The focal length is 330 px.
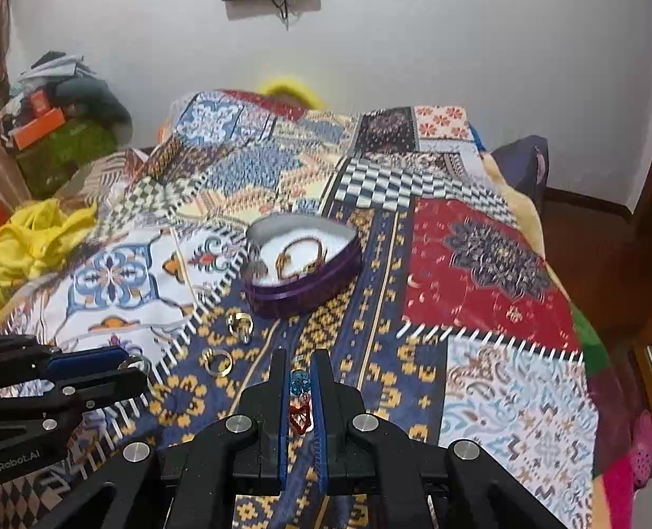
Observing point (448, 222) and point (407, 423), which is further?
point (448, 222)

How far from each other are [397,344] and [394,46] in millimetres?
1379

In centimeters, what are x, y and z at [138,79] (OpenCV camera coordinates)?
(-94.9, -99.2, 129.9)

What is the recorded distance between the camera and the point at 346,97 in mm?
1337

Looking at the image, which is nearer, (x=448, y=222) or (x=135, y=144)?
(x=448, y=222)

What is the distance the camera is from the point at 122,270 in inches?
10.28

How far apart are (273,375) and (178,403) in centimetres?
13.1

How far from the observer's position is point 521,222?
1.450 feet

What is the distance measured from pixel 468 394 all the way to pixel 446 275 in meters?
0.111

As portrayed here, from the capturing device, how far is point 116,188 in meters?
0.683

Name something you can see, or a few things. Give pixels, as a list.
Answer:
- red cord bracelet (299,414)

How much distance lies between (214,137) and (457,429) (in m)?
0.666

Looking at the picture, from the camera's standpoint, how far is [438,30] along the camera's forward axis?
1.057 metres

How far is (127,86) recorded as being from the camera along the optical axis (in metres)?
1.319

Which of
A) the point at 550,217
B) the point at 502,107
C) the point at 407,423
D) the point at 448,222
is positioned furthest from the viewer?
the point at 550,217

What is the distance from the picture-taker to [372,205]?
35.6 centimetres

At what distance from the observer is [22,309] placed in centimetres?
21.4

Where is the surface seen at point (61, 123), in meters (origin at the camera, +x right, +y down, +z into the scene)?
(-1.240, -0.712, 1.070)
